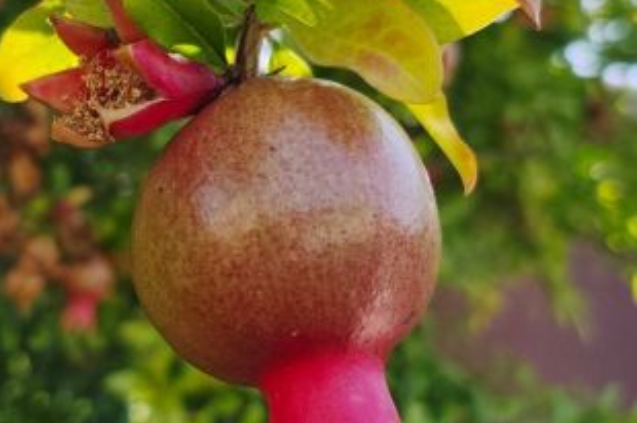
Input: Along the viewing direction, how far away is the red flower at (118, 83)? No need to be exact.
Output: 28 centimetres
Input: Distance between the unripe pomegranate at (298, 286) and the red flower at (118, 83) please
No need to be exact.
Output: 4 centimetres
